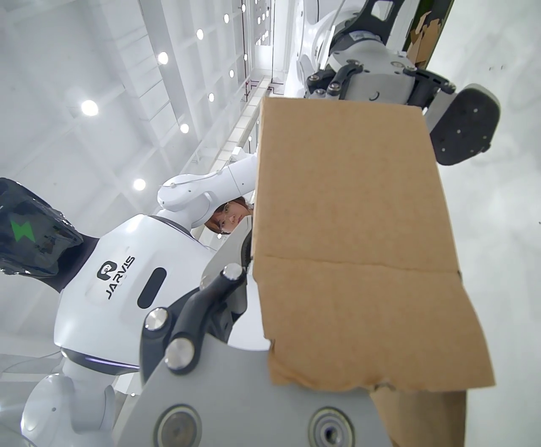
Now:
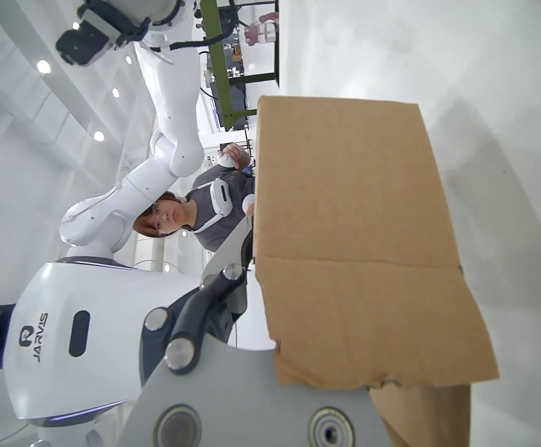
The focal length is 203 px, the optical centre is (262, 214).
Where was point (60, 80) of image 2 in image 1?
[172, 73]
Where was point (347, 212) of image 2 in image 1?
moved
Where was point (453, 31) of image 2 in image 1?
out of view
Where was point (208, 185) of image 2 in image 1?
hidden
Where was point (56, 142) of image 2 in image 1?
[150, 122]
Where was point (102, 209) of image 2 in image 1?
[200, 186]
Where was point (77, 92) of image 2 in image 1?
[182, 87]
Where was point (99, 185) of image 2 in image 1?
[169, 167]
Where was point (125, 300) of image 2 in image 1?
[197, 274]
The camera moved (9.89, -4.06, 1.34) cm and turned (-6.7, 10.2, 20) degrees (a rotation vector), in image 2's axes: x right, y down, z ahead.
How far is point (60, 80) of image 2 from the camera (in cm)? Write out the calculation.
Match in image 1: (172, 73)
Lens distortion: too large to triangulate
Depth ≈ 354.3 cm
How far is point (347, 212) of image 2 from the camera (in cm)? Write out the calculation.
Match in image 1: it moved, so can't triangulate
Depth ≈ 7.0 cm
